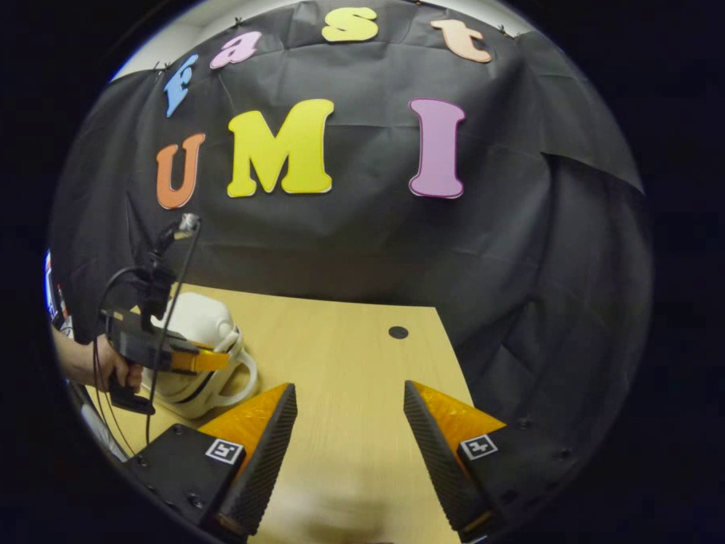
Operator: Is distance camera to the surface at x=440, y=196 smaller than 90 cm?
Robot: yep
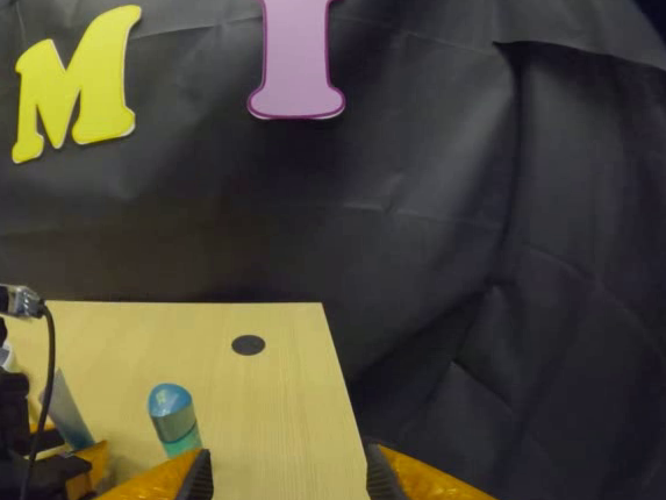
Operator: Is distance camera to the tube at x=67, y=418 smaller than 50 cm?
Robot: yep
